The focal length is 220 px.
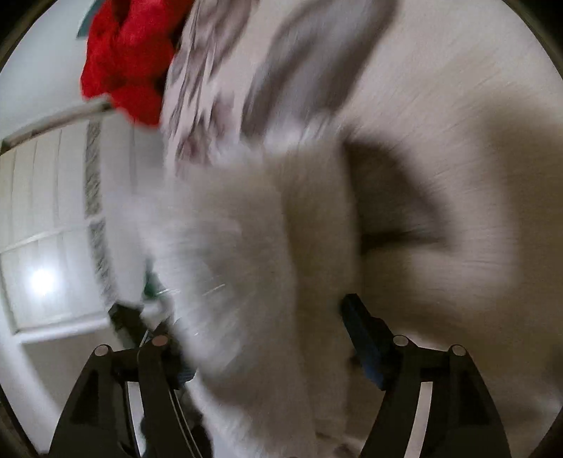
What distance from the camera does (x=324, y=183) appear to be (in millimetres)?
123

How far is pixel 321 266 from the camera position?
11.4 centimetres

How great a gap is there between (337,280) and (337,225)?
0.031m

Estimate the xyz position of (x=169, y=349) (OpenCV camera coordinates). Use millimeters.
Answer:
(-43, 45, 65)

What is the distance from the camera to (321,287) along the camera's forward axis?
0.365 ft

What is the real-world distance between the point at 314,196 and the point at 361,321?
7.1 centimetres

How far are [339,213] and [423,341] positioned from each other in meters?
0.099

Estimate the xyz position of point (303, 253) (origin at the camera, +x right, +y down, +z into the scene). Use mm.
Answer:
(11, 13, 115)

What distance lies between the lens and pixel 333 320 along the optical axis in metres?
0.108

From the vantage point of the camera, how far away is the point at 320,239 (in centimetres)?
11.7

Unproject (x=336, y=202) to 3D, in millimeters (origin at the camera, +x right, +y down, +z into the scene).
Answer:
(31, -15, 122)

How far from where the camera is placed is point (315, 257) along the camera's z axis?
11.5cm

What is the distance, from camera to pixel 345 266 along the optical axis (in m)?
0.116

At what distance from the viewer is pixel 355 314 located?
0.092 m

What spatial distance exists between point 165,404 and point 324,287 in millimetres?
93

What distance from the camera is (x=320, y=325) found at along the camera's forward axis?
0.351ft
